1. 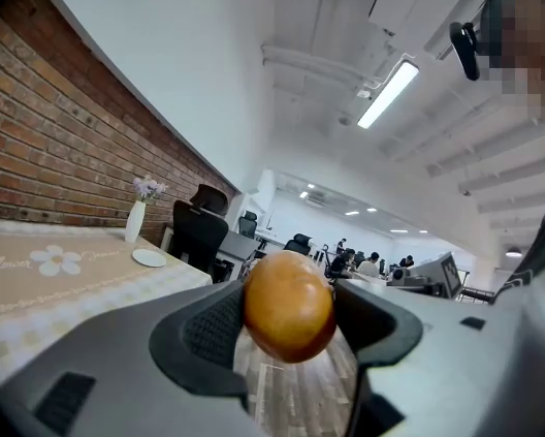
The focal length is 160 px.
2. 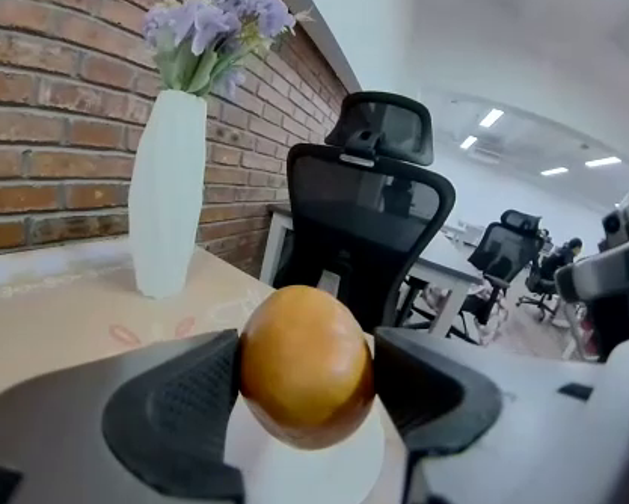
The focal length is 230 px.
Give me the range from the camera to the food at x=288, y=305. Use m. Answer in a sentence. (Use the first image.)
The image puts the food at x=288, y=305 at a depth of 0.07 m.
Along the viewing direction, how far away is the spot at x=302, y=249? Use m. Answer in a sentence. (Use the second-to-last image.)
The image puts the spot at x=302, y=249 at a depth of 2.23 m.
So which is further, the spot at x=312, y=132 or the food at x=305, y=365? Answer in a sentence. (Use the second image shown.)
Of the spot at x=312, y=132 and the food at x=305, y=365, the more remote from the camera is the spot at x=312, y=132.
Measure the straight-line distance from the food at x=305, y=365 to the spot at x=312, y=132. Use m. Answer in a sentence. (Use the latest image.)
The straight-line distance between the food at x=305, y=365 and the spot at x=312, y=132 is 1.13 m.
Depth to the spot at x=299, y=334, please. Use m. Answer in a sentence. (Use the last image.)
The camera is separated from the spot at x=299, y=334 by 0.08 m.
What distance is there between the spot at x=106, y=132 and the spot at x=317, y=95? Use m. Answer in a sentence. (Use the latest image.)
The Euclidean distance from the spot at x=106, y=132 to the spot at x=317, y=95 measures 0.91 m.
